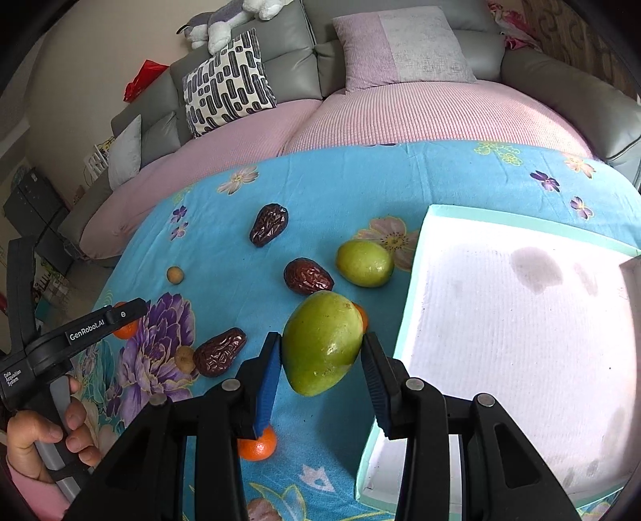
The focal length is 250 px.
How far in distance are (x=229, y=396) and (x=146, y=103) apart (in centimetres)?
168.2

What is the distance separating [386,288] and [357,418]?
0.108 m

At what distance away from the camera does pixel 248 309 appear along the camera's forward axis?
0.234 metres

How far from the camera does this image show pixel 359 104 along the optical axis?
477 mm

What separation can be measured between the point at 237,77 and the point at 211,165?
1.469 ft

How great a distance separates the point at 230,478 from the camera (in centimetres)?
3.9

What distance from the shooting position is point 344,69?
65.6cm

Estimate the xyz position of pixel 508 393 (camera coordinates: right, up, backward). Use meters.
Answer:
(0.133, -0.083, -0.119)

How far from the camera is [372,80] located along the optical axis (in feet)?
1.759

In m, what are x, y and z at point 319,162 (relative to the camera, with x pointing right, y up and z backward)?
(0.000, 0.176, -0.354)

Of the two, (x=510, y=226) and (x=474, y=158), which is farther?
(x=474, y=158)

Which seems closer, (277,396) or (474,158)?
(277,396)

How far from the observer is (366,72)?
0.524 meters

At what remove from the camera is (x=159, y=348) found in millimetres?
239

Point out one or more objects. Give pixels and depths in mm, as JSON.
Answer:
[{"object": "green round fruit", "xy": [363, 263], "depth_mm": 194}, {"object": "longan", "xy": [174, 275], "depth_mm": 290}, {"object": "green mango", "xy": [322, 342], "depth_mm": 104}, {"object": "white tray", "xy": [418, 255], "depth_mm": 174}]

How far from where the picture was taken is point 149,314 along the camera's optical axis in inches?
10.96

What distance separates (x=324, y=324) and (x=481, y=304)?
5.42 inches

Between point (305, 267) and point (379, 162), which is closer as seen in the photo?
point (305, 267)
